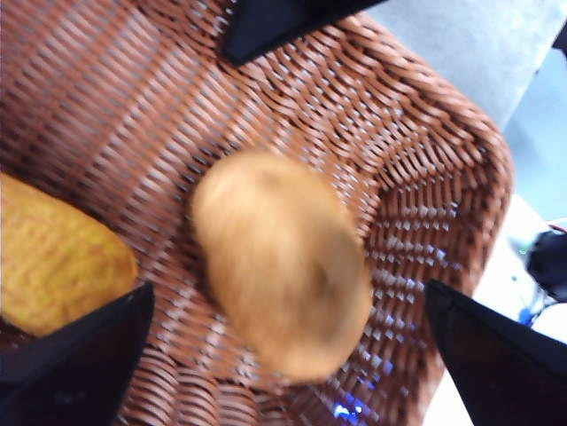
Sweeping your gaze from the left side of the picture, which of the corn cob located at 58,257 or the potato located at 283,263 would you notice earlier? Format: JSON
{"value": "the corn cob"}
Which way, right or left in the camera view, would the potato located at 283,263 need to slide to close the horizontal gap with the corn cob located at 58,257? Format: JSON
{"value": "left"}
